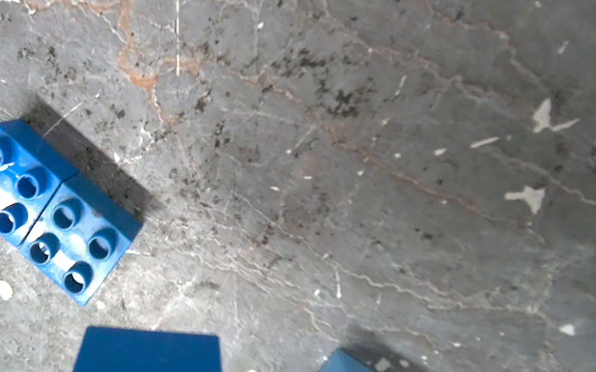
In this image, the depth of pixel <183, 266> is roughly six inches.
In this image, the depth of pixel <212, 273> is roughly seven inches.
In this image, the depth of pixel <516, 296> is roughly seven inches.
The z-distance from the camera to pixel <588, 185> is seven inches.
